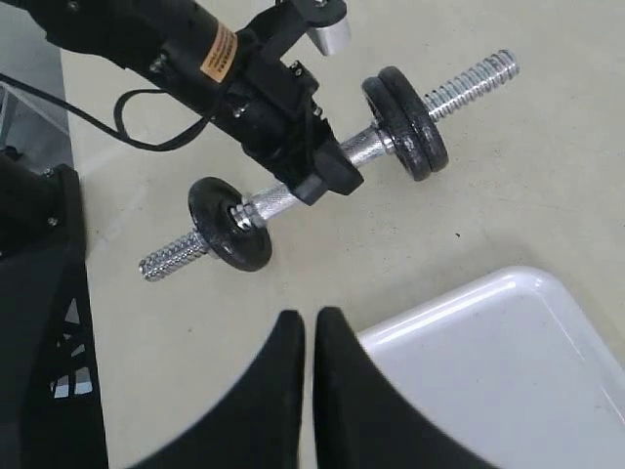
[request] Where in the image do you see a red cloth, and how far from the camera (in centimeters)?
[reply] I can't answer that: there isn't a red cloth in the photo.
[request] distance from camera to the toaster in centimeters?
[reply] This image doesn't seem to have a toaster in it.
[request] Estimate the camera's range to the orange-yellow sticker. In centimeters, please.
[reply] Depth: 28.2 cm.
